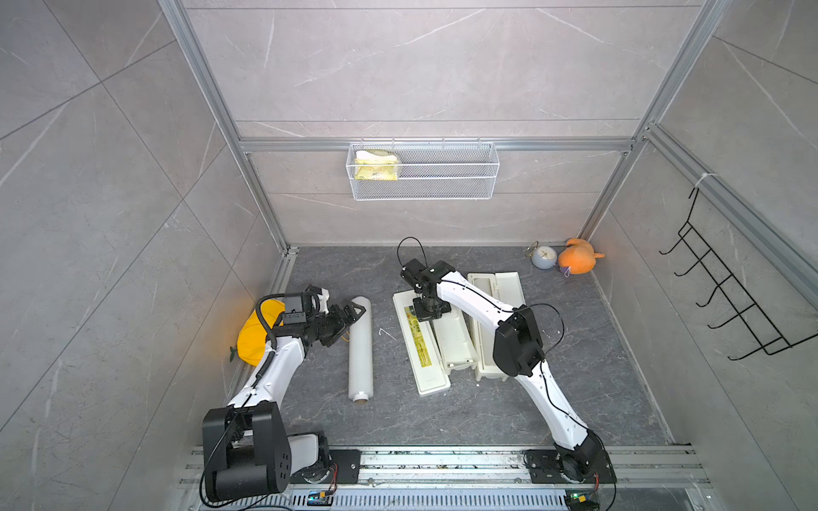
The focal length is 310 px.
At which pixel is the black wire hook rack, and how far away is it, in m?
(771, 341), 0.588 m
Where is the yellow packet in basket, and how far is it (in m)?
(370, 165), 0.885 m
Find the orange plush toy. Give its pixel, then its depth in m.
(579, 255), 1.093 m
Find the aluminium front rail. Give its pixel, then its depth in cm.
(382, 467), 76.3 cm
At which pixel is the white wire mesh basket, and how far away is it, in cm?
(393, 170), 88.4 cm
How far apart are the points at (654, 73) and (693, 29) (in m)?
0.099
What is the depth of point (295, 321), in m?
0.680
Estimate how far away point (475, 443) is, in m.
0.790
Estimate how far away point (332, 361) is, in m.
0.924
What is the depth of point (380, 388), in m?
0.875
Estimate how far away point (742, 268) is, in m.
0.660
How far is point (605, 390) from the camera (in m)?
0.875
